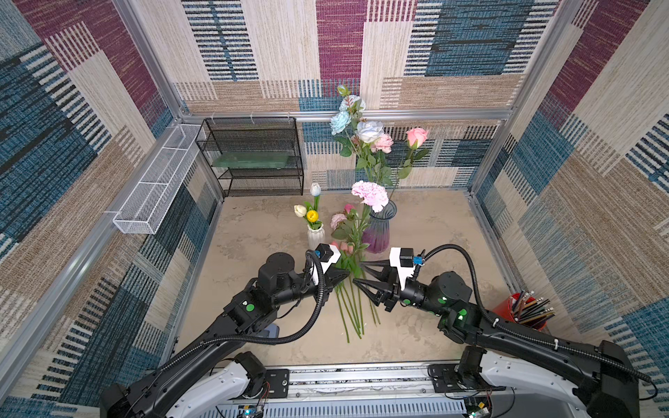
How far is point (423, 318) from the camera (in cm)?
86.9
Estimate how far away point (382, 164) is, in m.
0.83
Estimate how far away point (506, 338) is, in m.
0.50
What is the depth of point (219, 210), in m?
1.23
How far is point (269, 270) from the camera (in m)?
0.51
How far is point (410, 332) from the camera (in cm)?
84.2
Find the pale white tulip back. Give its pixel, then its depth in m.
(315, 189), 0.814 m
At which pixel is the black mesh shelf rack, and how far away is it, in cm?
(245, 155), 108.8 cm
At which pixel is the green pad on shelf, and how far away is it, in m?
(226, 159), 1.001 m
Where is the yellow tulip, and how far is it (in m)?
(312, 216), 0.737 m
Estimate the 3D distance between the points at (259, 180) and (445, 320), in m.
0.96
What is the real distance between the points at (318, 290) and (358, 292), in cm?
35.1
